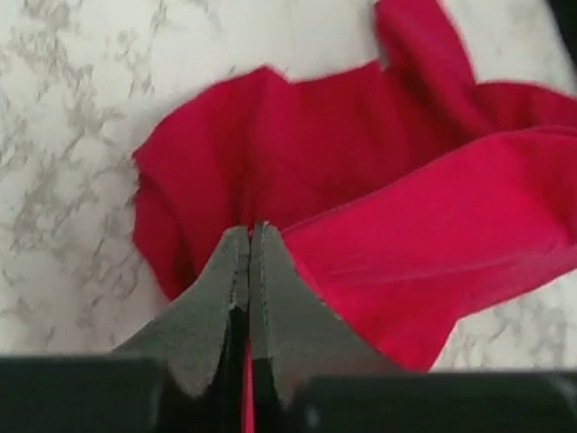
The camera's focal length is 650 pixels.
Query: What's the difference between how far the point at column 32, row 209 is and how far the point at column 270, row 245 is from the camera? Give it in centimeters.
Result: Estimated 20.6 cm.
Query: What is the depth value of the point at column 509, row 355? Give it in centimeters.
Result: Close to 47.3 cm.
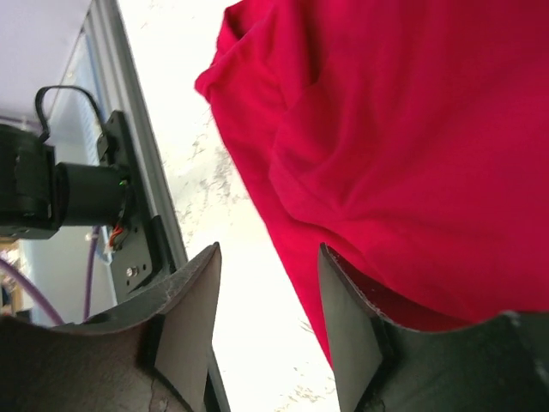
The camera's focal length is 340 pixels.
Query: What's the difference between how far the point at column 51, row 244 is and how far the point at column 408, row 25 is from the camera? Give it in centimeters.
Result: Estimated 41.4 cm.
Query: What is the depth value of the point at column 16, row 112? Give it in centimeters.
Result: Close to 58.6 cm.
